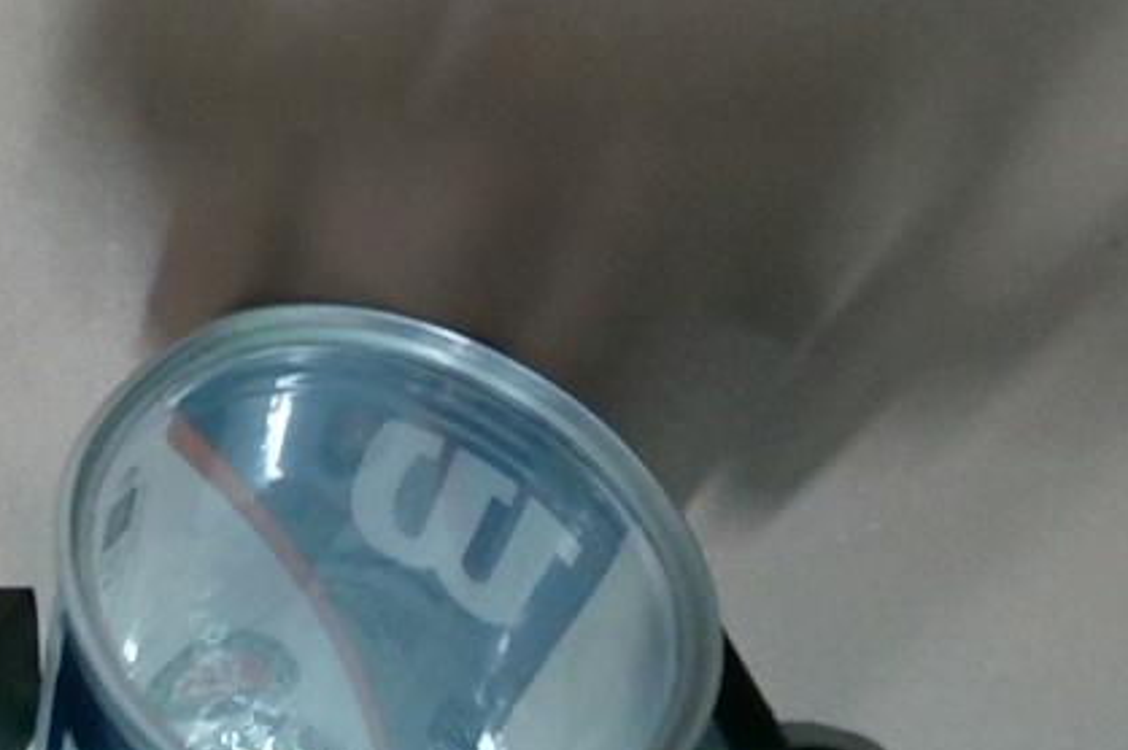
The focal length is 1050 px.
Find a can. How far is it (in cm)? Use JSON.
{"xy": [389, 643], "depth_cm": 15.5}
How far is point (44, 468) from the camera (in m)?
0.178
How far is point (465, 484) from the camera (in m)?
0.149
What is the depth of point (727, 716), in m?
0.119
